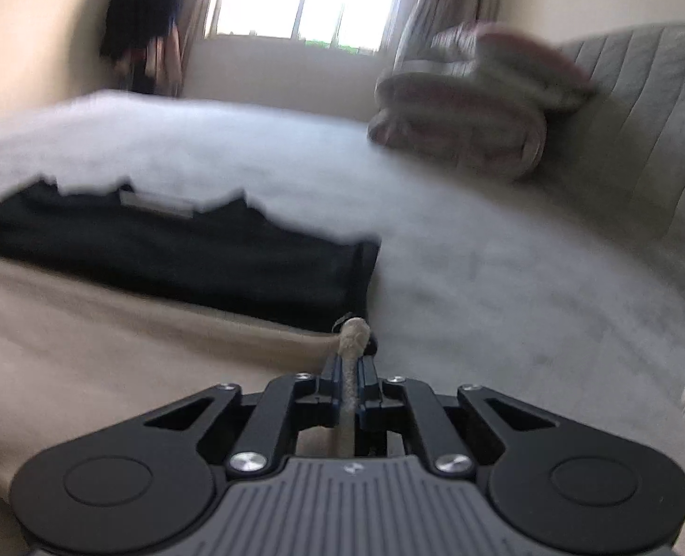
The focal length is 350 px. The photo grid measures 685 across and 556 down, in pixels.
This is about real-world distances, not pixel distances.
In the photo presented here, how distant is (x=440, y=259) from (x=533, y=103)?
0.778 meters

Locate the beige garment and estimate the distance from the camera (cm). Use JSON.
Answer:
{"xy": [113, 341], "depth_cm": 14.0}

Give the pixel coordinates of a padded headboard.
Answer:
[640,120]

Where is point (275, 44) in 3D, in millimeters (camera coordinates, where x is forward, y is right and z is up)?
(1978, -469, 1590)

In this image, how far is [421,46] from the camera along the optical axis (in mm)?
1811

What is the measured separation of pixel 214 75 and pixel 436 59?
1502 mm

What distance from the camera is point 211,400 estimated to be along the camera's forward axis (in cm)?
8.0

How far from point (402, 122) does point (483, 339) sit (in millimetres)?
764

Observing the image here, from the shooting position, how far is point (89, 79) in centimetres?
161.4

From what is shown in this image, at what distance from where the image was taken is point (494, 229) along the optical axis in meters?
0.432

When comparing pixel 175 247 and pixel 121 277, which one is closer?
pixel 121 277

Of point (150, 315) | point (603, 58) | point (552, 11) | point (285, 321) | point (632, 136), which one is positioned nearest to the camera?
point (150, 315)

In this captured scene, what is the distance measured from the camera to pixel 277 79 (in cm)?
207.5

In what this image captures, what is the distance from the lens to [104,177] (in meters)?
0.354

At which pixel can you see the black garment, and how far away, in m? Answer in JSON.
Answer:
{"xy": [183, 257], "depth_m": 0.213}

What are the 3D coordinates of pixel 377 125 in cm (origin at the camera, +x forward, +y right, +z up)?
(89.4, 9.6, 41.8)

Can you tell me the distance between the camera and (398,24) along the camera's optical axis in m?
1.842

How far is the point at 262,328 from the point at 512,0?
2.461 meters

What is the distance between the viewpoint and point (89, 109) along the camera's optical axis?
95.1 centimetres

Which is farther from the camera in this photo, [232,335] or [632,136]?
[632,136]
